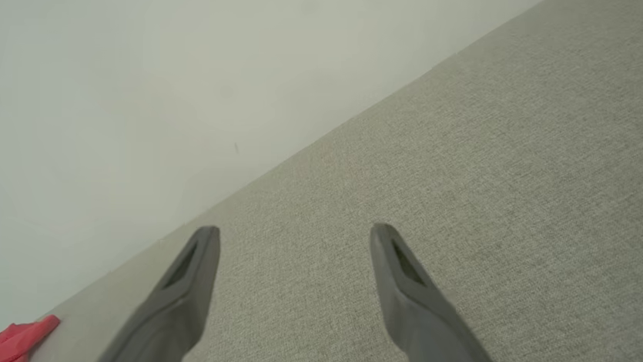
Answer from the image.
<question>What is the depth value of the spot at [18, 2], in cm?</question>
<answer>around 50.8cm</answer>
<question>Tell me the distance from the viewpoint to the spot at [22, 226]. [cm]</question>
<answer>around 65.2cm</answer>
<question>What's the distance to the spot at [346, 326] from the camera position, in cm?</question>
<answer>around 20.8cm</answer>
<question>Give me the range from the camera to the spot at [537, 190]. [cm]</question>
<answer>around 21.2cm</answer>
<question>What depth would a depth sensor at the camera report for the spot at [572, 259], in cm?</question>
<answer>around 17.4cm</answer>
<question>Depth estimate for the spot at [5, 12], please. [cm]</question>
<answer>around 51.2cm</answer>
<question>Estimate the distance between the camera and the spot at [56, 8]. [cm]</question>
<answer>around 51.6cm</answer>
